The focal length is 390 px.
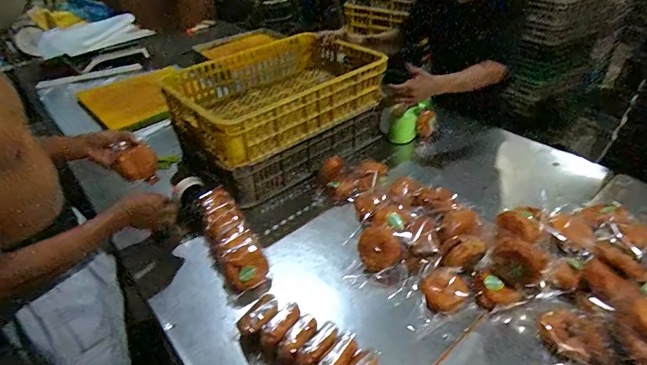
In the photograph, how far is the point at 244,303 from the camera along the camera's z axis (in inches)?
34.76

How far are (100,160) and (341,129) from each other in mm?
686

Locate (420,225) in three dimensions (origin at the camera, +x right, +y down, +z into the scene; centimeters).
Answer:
(22.0, 9.8, 88.4)

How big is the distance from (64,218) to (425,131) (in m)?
1.082

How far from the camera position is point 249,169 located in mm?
1090

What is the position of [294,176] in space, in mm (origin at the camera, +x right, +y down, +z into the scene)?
(-89, -19, 1197)

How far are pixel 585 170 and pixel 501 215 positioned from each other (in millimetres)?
479

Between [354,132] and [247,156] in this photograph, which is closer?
[247,156]

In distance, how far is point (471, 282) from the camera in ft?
2.730

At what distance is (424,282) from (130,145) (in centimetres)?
78.8

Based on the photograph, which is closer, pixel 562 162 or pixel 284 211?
pixel 284 211

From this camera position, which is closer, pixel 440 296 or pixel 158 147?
pixel 440 296

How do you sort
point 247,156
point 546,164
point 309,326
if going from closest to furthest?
1. point 309,326
2. point 247,156
3. point 546,164

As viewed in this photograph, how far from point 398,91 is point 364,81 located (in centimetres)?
19.6

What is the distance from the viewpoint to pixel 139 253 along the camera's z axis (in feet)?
3.346

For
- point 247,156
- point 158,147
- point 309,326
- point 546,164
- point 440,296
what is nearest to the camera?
point 309,326

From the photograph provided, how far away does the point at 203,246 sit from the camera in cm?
101.2

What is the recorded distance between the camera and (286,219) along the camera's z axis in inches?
43.23

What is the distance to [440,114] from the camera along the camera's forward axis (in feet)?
4.536

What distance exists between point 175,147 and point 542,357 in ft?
4.624

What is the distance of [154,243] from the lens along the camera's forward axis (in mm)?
1034

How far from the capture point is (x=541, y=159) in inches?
48.64

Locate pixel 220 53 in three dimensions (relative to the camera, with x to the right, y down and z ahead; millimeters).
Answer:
(-365, -456, 1373)
